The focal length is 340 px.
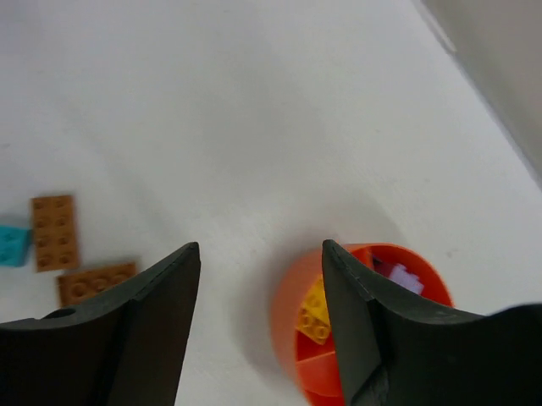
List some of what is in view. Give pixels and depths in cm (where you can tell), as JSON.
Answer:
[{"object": "lilac brick", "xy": [400, 276]}, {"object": "yellow brick", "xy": [315, 312], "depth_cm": 25.7}]

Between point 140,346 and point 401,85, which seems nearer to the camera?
point 140,346

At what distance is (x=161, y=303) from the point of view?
97mm

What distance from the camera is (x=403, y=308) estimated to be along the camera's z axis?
0.074m

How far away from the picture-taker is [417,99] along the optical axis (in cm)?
40.7

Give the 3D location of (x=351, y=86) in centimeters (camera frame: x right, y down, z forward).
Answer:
(9.1, -13.6, 38.3)

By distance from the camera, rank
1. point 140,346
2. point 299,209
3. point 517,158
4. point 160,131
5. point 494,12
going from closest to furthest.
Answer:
point 140,346, point 160,131, point 299,209, point 494,12, point 517,158

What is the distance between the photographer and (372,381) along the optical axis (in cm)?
7.6

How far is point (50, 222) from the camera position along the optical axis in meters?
0.278

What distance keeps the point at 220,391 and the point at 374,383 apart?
27.9 centimetres

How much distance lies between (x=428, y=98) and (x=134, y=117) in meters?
0.341

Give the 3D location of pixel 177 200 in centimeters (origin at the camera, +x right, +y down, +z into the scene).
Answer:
(-9.0, -0.5, 31.8)

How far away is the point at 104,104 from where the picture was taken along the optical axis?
309 mm

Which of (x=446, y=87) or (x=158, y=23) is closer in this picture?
(x=158, y=23)

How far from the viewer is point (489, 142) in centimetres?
43.2

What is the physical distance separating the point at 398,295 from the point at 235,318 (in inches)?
10.22

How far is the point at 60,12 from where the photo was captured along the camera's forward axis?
307 millimetres

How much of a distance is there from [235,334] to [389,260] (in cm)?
15.9
